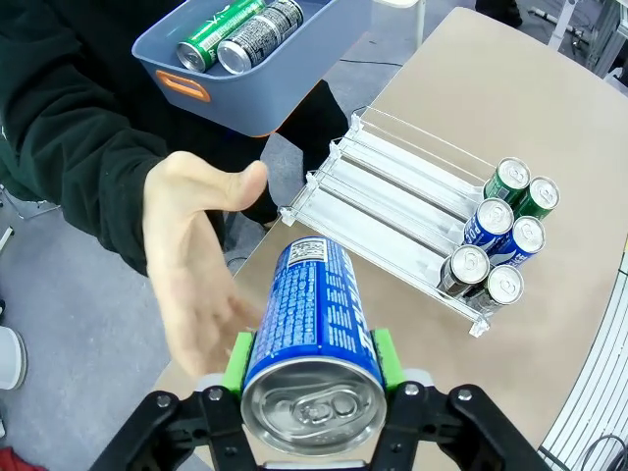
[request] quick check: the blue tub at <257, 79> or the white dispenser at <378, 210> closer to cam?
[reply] The blue tub.
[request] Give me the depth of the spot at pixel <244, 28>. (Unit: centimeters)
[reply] Approx. 36.6 centimeters.
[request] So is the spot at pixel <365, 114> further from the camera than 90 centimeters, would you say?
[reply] No.
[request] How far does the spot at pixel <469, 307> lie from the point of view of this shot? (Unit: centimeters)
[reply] Approx. 48.7 centimeters.
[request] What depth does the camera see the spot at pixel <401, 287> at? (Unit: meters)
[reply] Approx. 0.548 meters.
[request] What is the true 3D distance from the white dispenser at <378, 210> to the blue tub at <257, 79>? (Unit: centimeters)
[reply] Approx. 34.1 centimeters.
